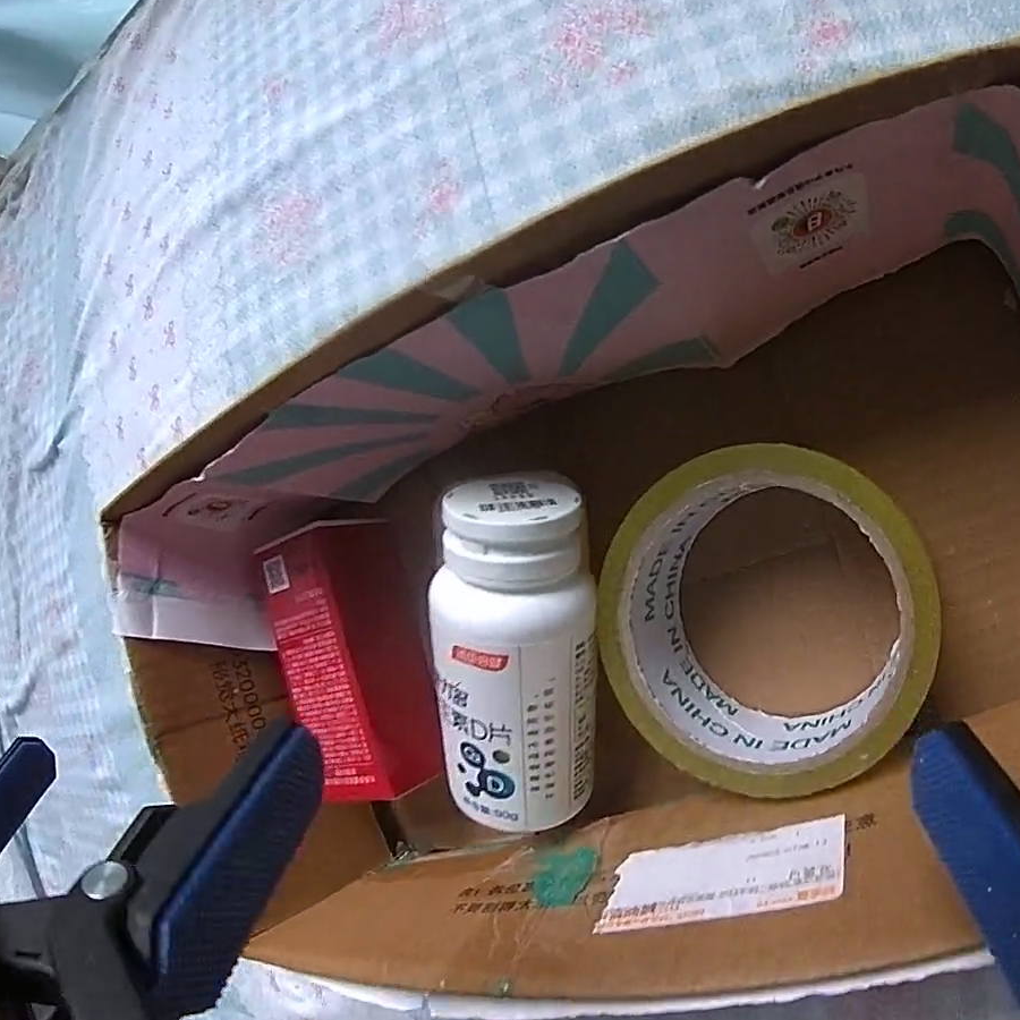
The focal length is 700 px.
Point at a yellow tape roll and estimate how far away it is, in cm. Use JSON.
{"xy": [740, 748], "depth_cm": 19.1}
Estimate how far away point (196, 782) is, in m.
0.210
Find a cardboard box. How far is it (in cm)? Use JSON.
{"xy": [924, 380], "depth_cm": 19.1}
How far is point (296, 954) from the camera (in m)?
0.184
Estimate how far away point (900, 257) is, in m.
0.179
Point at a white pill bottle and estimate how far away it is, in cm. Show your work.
Pixel: (513, 651)
Opposite edges: (433, 659), (595, 648)
Size in pixels = √((595 − 433)² + (659 − 648)²) = 162 px
True size ≈ 4.6 cm
Distance from the camera = focal length × true size / size in pixels = 700 × 4.6 / 162 = 19.9 cm
